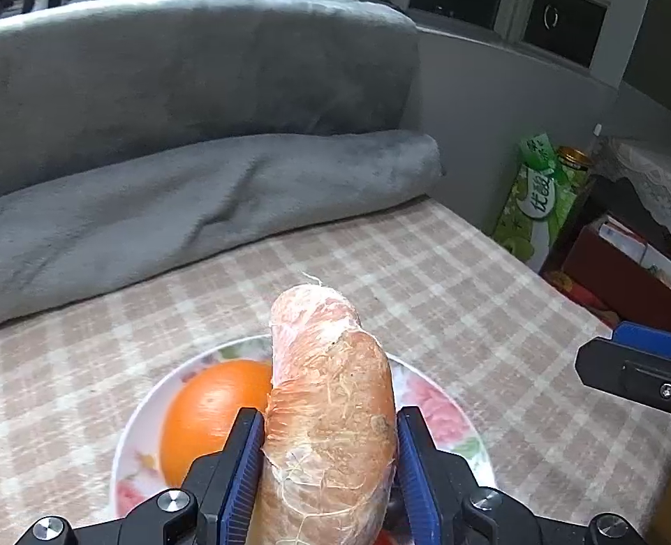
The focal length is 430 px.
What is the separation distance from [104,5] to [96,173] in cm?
12.6

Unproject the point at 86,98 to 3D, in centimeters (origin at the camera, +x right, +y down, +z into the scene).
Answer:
(-17.4, -12.7, 25.0)

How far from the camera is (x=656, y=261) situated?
0.70 m

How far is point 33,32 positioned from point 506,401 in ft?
1.32

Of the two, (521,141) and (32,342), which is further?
(521,141)

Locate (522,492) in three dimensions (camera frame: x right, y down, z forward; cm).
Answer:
(11.0, 12.5, 20.9)

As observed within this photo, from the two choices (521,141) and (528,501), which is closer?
(528,501)

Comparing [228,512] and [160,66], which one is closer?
[228,512]

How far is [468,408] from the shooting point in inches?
9.87

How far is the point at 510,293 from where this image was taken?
36.6 centimetres

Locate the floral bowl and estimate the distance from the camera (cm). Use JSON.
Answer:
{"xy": [429, 396], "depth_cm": 22.2}

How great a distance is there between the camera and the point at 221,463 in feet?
0.29

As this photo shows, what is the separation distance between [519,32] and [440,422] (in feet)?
6.56

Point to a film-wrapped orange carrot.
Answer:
(332, 445)

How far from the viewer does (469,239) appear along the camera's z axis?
42.5cm

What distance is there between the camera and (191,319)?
28.1cm

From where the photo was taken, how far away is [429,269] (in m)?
0.38

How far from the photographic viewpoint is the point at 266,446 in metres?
0.10
